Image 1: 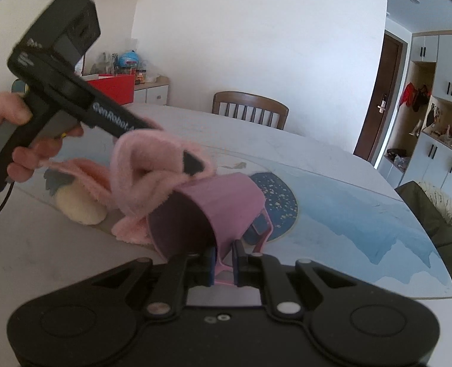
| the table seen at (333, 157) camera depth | 55 cm. |
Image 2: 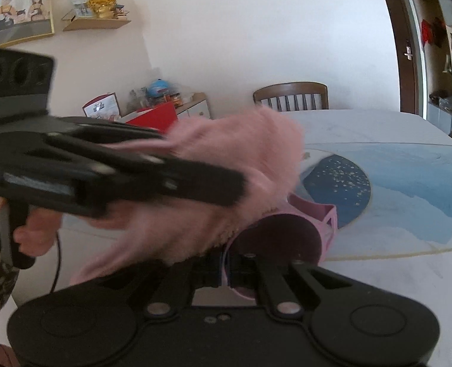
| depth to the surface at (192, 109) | 122 cm. |
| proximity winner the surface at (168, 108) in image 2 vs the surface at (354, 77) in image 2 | The surface at (168, 108) in image 2. |
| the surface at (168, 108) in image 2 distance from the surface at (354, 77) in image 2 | 108 cm. |
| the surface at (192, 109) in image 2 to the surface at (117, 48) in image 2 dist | 65 cm. |
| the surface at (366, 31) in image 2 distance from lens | 86 cm. |
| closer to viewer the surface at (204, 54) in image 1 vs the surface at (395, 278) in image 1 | The surface at (395, 278) in image 1. |
